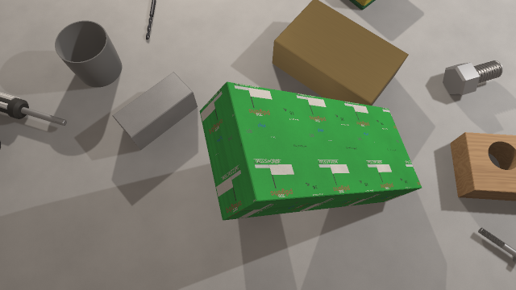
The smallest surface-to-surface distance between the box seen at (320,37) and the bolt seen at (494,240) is 6.0 in.
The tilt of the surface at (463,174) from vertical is 0°.
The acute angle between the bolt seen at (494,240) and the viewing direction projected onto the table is 54°.
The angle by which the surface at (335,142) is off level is 35°.
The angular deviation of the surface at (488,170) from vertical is 90°.
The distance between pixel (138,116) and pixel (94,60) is 2.9 in.
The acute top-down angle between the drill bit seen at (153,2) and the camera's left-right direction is 88°.
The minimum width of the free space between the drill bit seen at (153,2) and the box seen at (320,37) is 5.8 in.
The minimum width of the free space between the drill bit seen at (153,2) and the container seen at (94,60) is 1.5 in.
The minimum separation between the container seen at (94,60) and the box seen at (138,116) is 2.1 in.
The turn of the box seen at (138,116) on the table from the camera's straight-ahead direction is 46°.
